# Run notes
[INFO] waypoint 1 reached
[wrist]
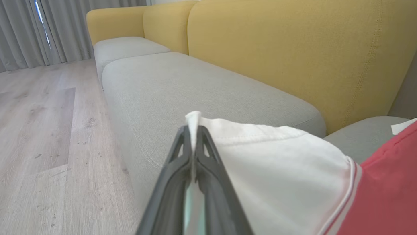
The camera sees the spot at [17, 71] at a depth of 236.6cm.
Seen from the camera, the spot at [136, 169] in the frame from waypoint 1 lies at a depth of 46.6cm.
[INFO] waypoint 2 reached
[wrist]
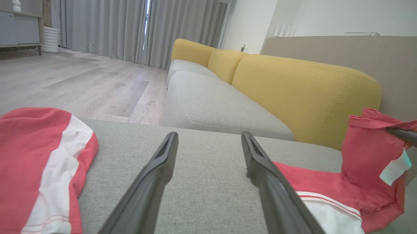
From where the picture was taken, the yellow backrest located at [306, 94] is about 76.9cm away.
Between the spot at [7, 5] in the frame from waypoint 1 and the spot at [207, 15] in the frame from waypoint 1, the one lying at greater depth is the spot at [7, 5] in the frame from waypoint 1.
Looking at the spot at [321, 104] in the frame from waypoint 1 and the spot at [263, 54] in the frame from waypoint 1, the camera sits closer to the spot at [321, 104] in the frame from waypoint 1.
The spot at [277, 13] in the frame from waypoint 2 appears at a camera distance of 164.9cm.
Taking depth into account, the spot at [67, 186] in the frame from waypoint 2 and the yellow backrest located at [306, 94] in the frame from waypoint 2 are 90.0cm apart.
